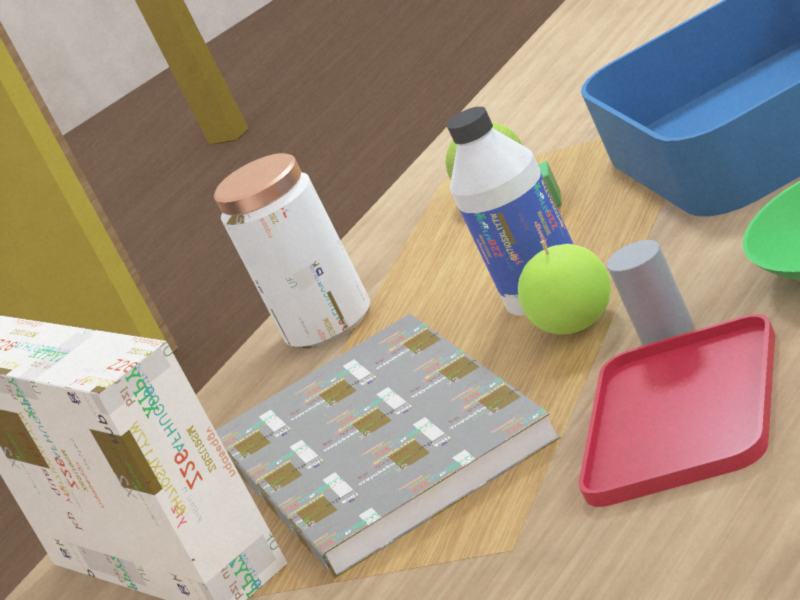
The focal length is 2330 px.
What's the distance to the tray at (680, 411) from the camera position (feet)? No need to be exact. Format: JSON
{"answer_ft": 5}
Depth to the bottle at (502, 201), please. Give it in feet. No need to be exact. Format: JSON
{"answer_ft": 5}
Checking: how far is pixel (753, 96) from my camera right now (feet)? No need to be exact. Format: JSON
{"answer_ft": 6}
Depth check: is the jar at (292, 251) in front of pixel (158, 458) from the camera's point of view? Format: JSON
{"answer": false}
